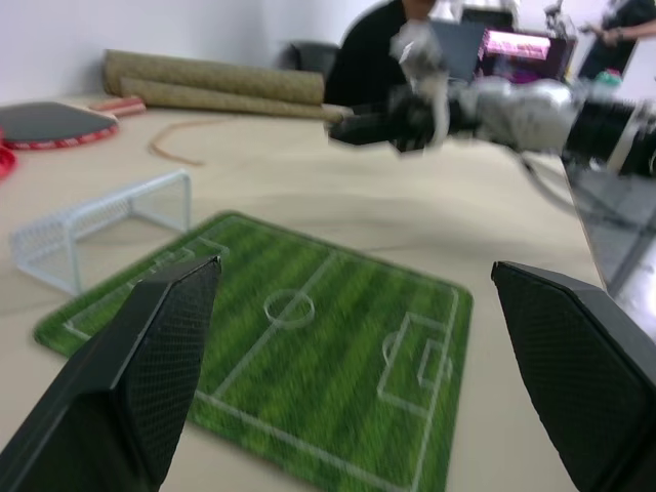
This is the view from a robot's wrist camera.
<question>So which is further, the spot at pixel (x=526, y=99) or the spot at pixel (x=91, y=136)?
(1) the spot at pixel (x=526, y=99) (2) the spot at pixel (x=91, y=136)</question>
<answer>2</answer>
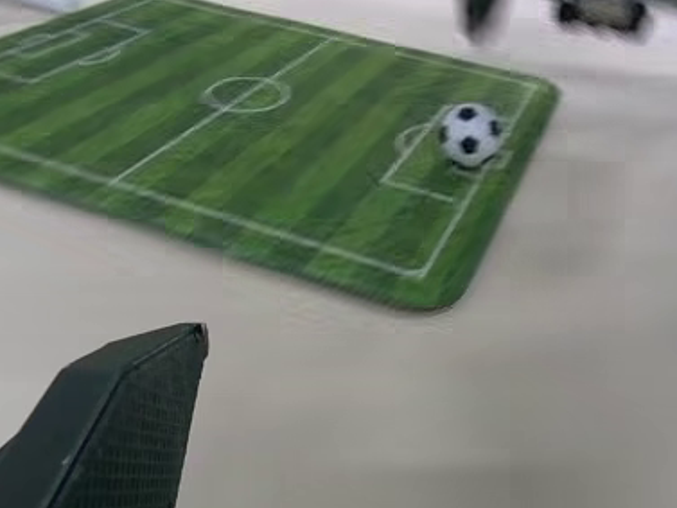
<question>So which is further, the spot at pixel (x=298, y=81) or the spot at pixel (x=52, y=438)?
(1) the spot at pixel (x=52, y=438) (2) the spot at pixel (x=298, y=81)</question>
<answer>2</answer>
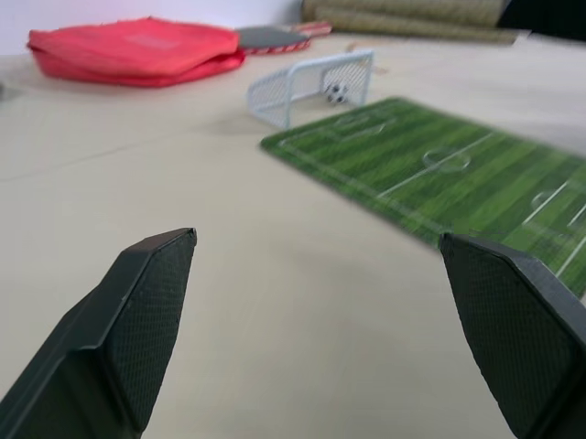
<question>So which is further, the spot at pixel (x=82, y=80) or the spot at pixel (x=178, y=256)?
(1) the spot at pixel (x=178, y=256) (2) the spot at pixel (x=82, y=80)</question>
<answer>2</answer>
